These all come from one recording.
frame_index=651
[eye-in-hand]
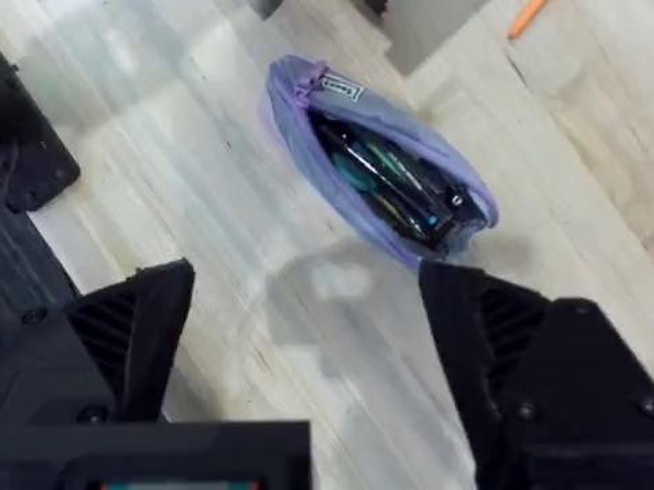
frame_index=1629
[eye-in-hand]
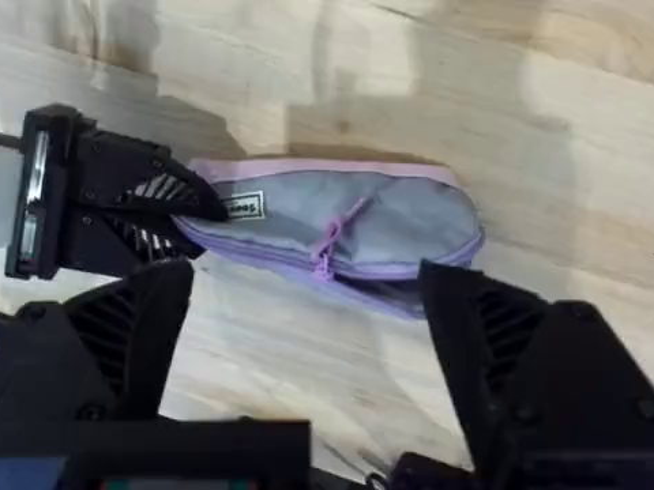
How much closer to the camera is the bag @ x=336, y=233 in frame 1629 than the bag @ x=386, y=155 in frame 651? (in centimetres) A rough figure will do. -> 10
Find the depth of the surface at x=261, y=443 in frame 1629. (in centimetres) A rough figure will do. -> 10
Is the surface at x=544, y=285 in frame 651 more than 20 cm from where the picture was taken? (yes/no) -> Yes.
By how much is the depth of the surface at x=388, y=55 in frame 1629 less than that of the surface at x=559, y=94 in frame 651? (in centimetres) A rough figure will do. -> 10
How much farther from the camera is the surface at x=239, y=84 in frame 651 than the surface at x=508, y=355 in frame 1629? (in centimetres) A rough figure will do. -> 32
